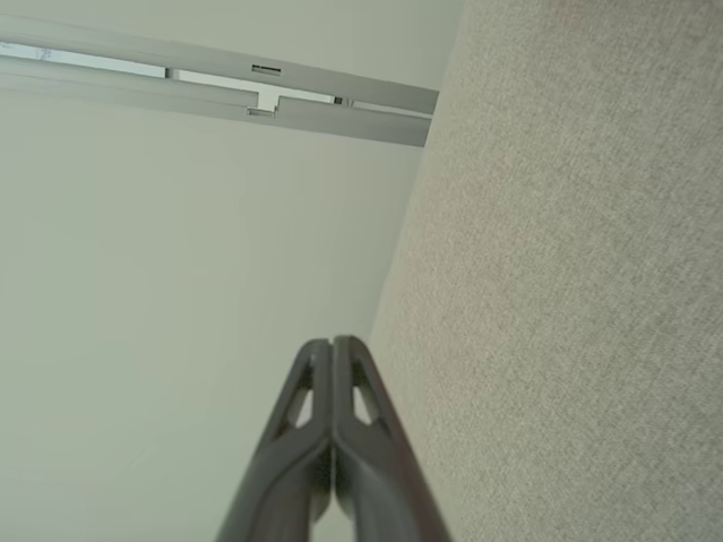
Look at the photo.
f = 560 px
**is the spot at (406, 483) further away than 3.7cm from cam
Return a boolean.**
True

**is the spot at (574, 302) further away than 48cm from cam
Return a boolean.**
False

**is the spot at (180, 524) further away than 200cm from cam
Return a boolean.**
False

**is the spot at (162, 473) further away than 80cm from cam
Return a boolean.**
True

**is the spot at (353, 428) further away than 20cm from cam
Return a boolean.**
False

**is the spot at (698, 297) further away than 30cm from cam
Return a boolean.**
False

